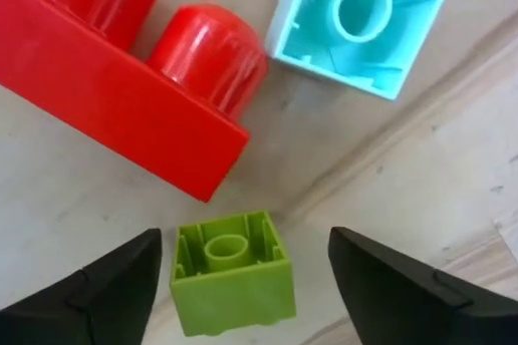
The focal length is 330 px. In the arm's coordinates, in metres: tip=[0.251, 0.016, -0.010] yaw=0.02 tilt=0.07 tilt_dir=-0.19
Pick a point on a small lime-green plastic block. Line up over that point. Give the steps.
Small lime-green plastic block: pixel (231, 271)
Where the gripper would land: (248, 239)
Gap right in the image ≈ -0.008 m
Gap up in the image ≈ 0.003 m
Image right, in the arm's axes = (cos(yaw), sin(yaw)) = (cos(0.02), sin(0.02)) = (1.000, 0.020)
Image up, in the arm's axes = (-sin(yaw), cos(yaw)) = (-0.020, 1.000)
Move = gap right · image right + gap up · image up = -0.008 · (1.000, 0.020) + 0.003 · (-0.020, 1.000) = (-0.008, 0.003) m
Goal = tip + move = (0.251, 0.016) + (-0.008, 0.003) = (0.243, 0.019) m
Distance to move = √((-0.008)² + 0.003²) = 0.009 m
Lined up before the move (within 0.02 m)? 0.009 < 0.02, so yes
